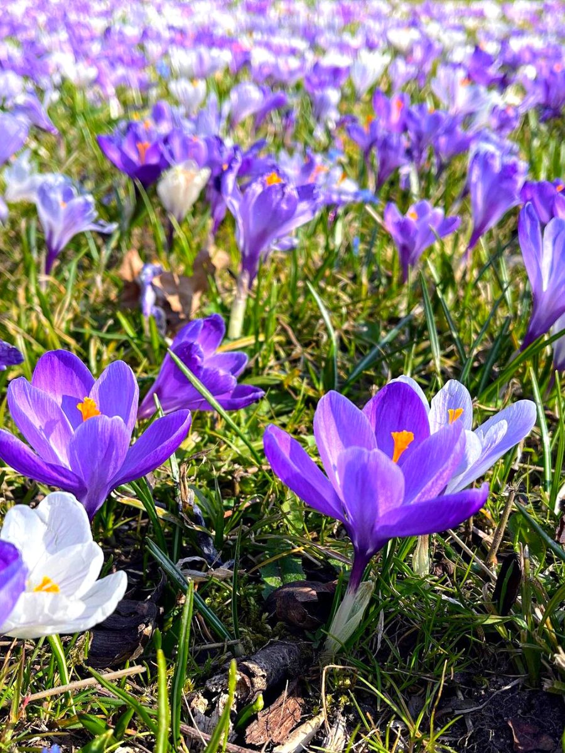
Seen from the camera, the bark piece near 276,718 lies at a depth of 36.2 cm.
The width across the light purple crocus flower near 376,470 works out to 6.3 cm.
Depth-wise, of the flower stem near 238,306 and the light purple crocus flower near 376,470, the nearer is the light purple crocus flower.
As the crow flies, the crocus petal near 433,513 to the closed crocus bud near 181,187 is 32.6 cm.
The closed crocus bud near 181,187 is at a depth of 60.0 cm.
